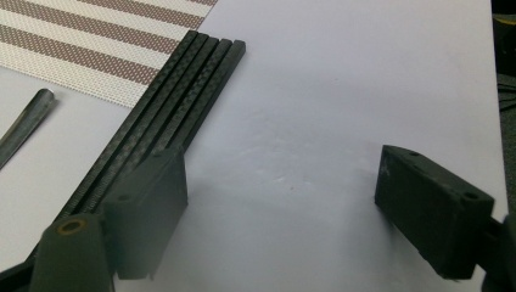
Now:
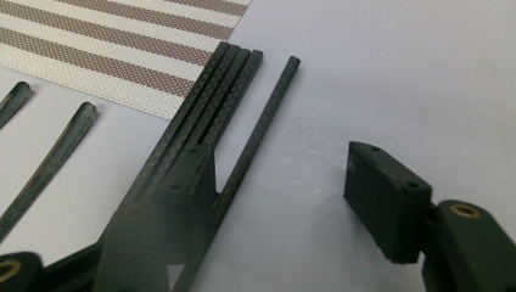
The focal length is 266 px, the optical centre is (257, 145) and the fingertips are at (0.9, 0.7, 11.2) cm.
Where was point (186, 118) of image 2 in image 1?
[149, 106]
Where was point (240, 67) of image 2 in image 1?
[207, 55]
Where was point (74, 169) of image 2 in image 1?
[27, 159]
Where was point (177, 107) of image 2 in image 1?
[140, 95]
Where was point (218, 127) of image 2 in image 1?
[182, 114]
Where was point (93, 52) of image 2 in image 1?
[55, 39]
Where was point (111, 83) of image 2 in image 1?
[72, 70]
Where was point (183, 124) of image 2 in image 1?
[145, 112]
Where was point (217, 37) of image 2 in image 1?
[186, 26]
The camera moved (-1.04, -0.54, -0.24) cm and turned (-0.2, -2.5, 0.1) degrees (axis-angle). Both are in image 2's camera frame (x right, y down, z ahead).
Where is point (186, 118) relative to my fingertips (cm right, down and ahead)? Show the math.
Match in image 1: (149, 106)
Lens distortion: small
With the camera's turn undone = (149, 106) rotated by (0.2, 2.5, -0.1) degrees = (162, 106)
Shift in x = 162 − 186 = -24 px
Pixels from centre = 162 − 257 = -95 px
Depth = (focal length × move right − pixels from centre × move ahead) / shift = (266 × (-1.04) − (-95) × (-0.24)) / (-24) = (-276.64 − 22.8) / (-24) = -299.44 / (-24) = 12.5 cm
Right of the camera = (x − centre x) × depth / focal length = (186 − 257) × 12.5 / 266 = -3.3 cm
Down from the camera = (y − centre y) × depth / focal length = (118 − 145) × 12.5 / 266 = -1.3 cm
From the fingertips = (right, down, depth) − fingertips = (-3.3, -1.3, 12.5) − (0.9, 0.7, 11.2) = (-4.2, -2.0, 1.3) cm
Would closing now pinch that exact spot? no
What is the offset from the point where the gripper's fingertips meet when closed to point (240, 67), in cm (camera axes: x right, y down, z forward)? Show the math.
Match in image 1: (207, 55)
Lens distortion: small
With the camera's turn undone = (207, 55) rotated by (0.2, 2.5, -0.1) degrees = (219, 55)
Shift in x = 219 − 240 = -21 px
Pixels from centre = 219 − 257 = -38 px
Depth = (focal length × move right − pixels from centre × move ahead) / shift = (266 × (-1.04) − (-38) × (-0.24)) / (-21) = (-276.64 − 9.12) / (-21) = -285.76 / (-21) = 13.6 cm
Right of the camera = (x − centre x) × depth / focal length = (240 − 257) × 13.6 / 266 = -0.9 cm
Down from the camera = (y − centre y) × depth / focal length = (67 − 145) × 13.6 / 266 = -4.0 cm
From the fingertips = (right, down, depth) − fingertips = (-0.9, -4.0, 13.6) − (0.9, 0.7, 11.2) = (-1.8, -4.7, 2.4) cm
Would closing now pinch that exact spot? no
